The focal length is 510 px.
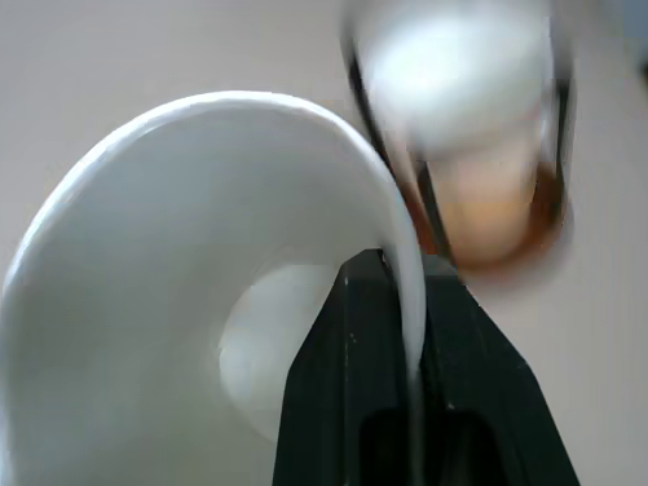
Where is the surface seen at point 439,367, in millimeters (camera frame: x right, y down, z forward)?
(14, 15, 61)

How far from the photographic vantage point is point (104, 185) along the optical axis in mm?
89

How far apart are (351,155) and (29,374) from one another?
0.067 m

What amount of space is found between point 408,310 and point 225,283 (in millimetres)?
74

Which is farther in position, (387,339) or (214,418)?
(214,418)

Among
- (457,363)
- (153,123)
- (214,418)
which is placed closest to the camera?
(457,363)

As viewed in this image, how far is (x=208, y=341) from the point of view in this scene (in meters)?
0.134

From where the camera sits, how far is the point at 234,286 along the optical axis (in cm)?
13.5

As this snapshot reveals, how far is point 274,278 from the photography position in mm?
136

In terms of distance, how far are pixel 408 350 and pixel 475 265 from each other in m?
0.213

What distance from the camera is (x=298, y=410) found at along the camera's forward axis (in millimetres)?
60

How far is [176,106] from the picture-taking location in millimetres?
82

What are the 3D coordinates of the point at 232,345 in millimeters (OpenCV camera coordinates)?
(-24, 27, 136)

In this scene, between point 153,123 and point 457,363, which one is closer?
point 457,363

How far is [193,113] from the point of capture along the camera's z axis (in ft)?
0.270

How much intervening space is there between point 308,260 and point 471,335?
72 millimetres

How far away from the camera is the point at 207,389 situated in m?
0.128

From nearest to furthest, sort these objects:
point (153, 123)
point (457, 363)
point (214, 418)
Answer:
point (457, 363) < point (153, 123) < point (214, 418)

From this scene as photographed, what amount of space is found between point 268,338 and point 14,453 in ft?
0.206

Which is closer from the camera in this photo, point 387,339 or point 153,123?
point 387,339

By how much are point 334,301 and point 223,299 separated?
69 millimetres

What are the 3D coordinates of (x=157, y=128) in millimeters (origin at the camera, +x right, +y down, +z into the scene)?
(-28, -19, 85)

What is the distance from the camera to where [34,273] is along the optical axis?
89 mm
